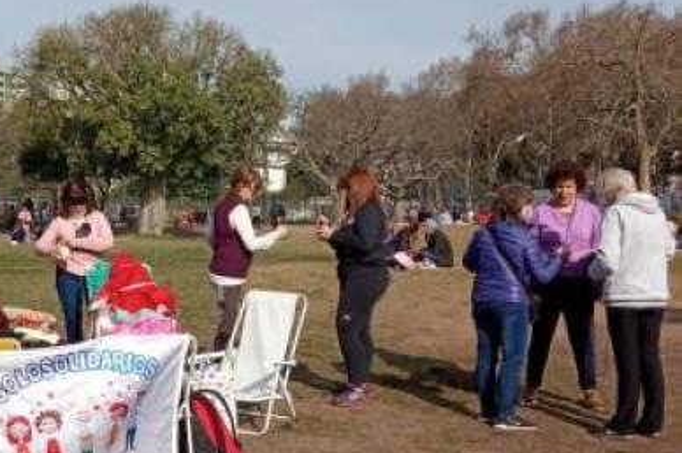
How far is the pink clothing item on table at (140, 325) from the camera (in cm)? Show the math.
Endpoints: (113, 325), (177, 325)
Physical size: about 36.7 cm
Size in the image = 177 - 113 = 64 px
Focal length: about 1050 px
Depth = focal length * physical size / size in the image = 1050 * 36.7 / 64 = 602.1 cm
